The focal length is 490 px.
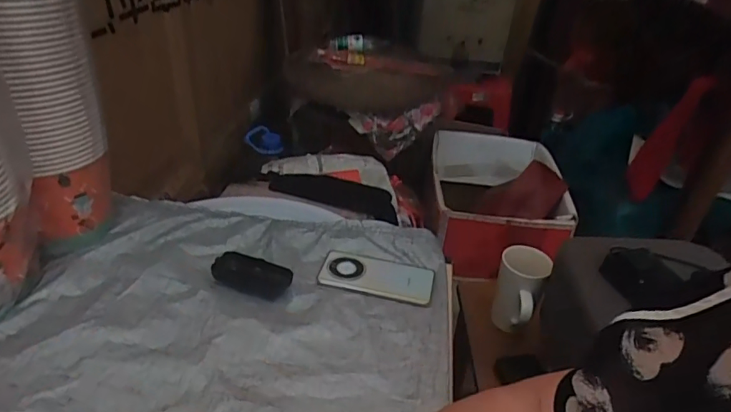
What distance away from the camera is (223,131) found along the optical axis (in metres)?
1.482

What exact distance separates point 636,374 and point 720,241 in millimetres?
1663

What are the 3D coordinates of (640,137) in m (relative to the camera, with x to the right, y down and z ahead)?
(1.253, -0.311, 2.224)

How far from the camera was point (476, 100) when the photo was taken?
261.5 centimetres

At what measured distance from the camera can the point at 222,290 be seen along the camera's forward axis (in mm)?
658

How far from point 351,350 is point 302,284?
0.135m

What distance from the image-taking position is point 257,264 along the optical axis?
2.230 ft

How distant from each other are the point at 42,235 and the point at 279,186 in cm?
52.5

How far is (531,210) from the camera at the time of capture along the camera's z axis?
159.1 centimetres

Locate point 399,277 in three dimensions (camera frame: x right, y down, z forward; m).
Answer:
(0.050, 0.105, 0.716)

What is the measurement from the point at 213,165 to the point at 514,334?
1072mm

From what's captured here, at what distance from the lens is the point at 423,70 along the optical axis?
1792 mm

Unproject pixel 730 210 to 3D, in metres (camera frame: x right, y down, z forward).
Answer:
(1.194, 0.015, 1.598)

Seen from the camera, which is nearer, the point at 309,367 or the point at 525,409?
the point at 525,409

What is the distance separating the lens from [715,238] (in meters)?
1.616

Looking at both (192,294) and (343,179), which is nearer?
(192,294)

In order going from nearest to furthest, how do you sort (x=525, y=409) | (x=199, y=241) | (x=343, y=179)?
(x=525, y=409) → (x=199, y=241) → (x=343, y=179)

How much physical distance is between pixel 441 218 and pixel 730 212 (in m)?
1.045

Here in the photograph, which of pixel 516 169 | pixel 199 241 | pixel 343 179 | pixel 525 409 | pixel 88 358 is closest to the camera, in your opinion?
pixel 525 409

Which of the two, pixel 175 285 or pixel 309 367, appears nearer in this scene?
pixel 309 367

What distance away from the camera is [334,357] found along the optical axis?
0.578 metres

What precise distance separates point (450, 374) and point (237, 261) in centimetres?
32.2

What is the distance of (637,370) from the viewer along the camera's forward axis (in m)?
0.290
